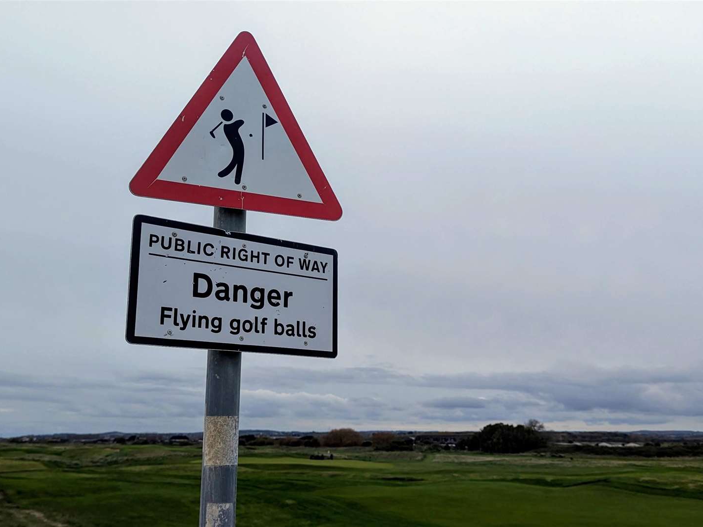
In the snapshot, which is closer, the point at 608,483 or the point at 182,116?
the point at 182,116

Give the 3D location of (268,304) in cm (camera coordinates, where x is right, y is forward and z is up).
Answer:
(-35, 263, -17)

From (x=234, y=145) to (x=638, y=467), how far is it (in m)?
71.4

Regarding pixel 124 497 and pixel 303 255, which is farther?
pixel 124 497

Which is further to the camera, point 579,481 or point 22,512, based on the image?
point 579,481

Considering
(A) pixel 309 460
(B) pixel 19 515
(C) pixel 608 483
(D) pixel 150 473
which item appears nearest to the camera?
(B) pixel 19 515

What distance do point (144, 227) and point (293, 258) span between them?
652mm

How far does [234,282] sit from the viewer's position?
8.41 ft

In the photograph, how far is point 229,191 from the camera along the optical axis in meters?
2.77

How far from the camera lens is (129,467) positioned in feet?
225

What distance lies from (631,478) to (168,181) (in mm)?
50846

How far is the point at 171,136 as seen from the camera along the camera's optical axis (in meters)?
2.77

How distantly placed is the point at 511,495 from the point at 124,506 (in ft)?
72.1

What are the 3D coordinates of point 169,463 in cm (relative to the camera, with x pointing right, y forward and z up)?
(-2144, 7443, -2359)

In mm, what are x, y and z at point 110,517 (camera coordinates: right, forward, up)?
(-12060, 31589, -12703)

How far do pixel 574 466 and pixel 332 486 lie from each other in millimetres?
32760

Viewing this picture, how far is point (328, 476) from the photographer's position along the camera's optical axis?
52766mm

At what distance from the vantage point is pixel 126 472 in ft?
197

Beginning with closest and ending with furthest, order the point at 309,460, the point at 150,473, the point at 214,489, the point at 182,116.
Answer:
the point at 214,489, the point at 182,116, the point at 150,473, the point at 309,460

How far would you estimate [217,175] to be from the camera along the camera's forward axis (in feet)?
9.11

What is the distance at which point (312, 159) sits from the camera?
312 cm

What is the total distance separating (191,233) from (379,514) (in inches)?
1221

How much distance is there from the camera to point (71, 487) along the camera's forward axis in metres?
44.3
